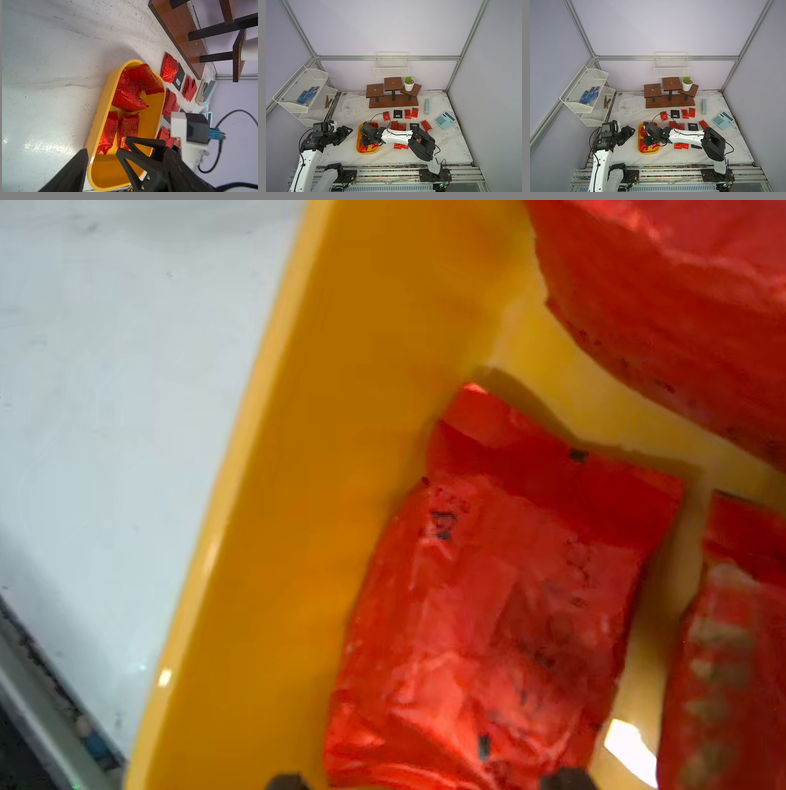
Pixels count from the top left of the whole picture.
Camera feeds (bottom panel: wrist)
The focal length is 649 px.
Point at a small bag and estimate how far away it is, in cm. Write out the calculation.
Position in the image: (498, 634)
Endpoints: (365, 573), (616, 688)
Apparent size = sqrt((616 - 365)**2 + (688 - 573)**2) = 276 px
True size ~ 6.1 cm
Distance from the camera = focal length * true size / apparent size = 649 * 6.1 / 276 = 14.3 cm
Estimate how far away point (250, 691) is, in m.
0.14
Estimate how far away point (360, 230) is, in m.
0.11
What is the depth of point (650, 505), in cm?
13.2
